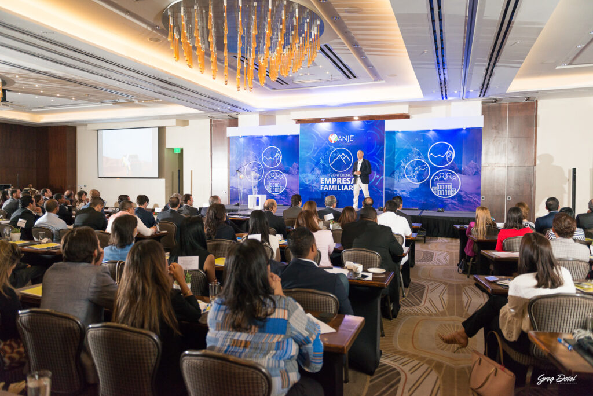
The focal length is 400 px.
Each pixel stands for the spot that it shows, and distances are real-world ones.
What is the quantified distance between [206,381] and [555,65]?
10034 mm

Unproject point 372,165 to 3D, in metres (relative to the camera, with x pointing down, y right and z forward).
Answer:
(-0.97, 2.29, 12.09)

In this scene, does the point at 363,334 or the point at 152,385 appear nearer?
the point at 152,385

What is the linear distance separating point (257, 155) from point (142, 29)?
7092 millimetres

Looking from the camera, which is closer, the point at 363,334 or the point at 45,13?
the point at 363,334

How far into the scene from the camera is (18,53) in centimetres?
743

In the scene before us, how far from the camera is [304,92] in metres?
12.2

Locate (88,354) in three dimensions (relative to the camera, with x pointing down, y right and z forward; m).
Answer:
(0.93, -1.23, 2.38)

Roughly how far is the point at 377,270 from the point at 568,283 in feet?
4.93

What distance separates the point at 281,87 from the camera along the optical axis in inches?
450

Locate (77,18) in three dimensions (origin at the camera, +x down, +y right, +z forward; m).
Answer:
(-2.96, -3.61, 6.62)

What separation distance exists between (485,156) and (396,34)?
593 cm

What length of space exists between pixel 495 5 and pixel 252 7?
316 cm

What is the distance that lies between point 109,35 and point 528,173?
1081cm

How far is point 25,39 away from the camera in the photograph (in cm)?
661

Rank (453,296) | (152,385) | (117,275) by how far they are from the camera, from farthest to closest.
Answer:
1. (453,296)
2. (117,275)
3. (152,385)

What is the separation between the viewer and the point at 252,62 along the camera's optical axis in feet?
21.4

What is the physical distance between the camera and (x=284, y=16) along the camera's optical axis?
19.1 ft

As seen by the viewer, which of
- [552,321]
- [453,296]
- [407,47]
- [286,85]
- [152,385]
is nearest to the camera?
[152,385]

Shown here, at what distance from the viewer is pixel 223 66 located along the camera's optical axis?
31.1ft

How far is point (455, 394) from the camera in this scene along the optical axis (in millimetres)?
3053

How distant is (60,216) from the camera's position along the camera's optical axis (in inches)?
323

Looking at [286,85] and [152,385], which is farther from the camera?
[286,85]
